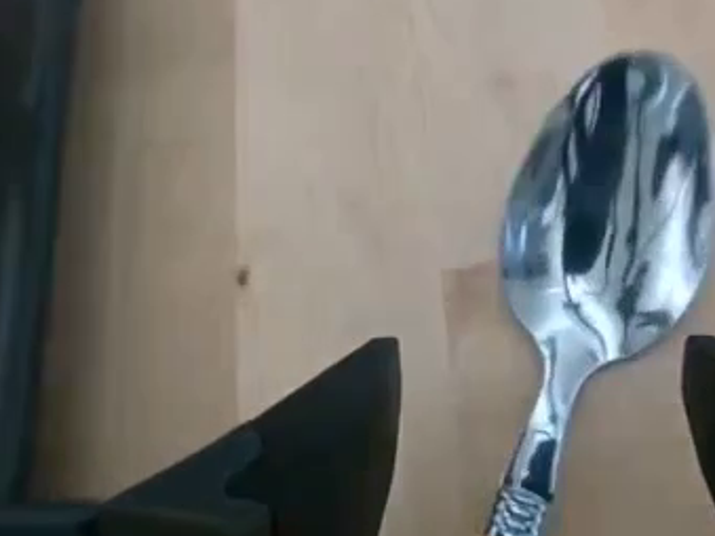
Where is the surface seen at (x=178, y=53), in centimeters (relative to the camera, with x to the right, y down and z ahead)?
(-4.5, -5.5, 18.4)

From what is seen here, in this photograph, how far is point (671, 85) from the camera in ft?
0.411

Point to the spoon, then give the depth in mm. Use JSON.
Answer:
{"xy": [614, 180], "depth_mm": 125}

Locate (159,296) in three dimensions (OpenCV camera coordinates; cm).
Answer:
(-4.3, 0.6, 16.4)

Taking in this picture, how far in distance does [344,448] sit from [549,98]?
0.345 feet

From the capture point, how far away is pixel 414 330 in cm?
14.5

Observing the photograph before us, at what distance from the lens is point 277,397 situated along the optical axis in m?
0.149

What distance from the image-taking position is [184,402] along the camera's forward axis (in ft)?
0.506

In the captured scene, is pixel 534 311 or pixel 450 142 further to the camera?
pixel 450 142

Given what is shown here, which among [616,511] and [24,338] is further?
[24,338]

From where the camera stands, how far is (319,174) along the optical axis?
0.162 metres

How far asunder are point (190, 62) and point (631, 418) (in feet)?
0.446

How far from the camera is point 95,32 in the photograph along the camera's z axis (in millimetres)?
193

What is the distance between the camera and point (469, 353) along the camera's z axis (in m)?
0.140

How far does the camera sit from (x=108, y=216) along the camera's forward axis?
0.570 feet

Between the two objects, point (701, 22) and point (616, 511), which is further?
point (701, 22)

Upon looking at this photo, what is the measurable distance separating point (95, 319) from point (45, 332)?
21 mm
